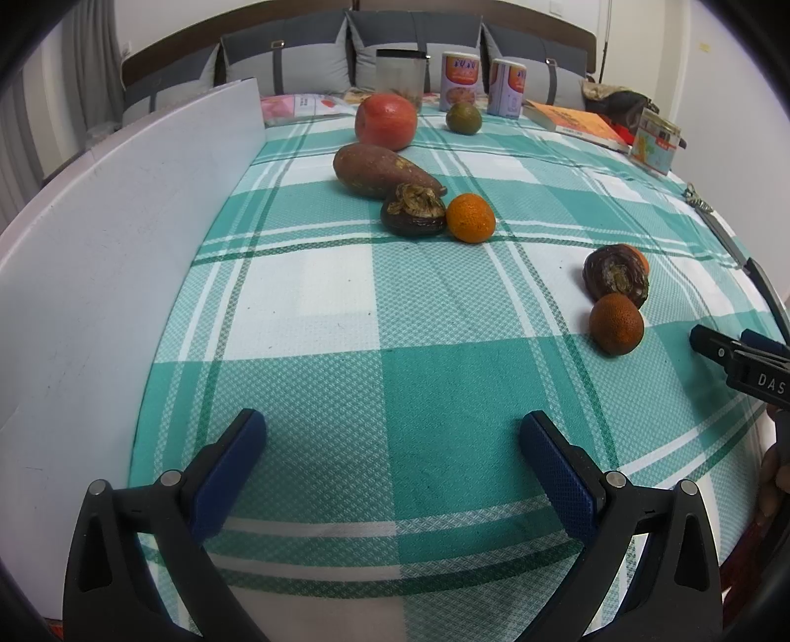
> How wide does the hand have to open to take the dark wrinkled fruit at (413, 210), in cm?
3.9 centimeters
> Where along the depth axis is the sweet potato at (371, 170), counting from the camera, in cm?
19.4 centimeters
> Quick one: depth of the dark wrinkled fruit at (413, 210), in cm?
17.1 centimeters
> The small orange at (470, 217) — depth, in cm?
16.8 centimeters
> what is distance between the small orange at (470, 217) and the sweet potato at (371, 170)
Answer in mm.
80 millimeters
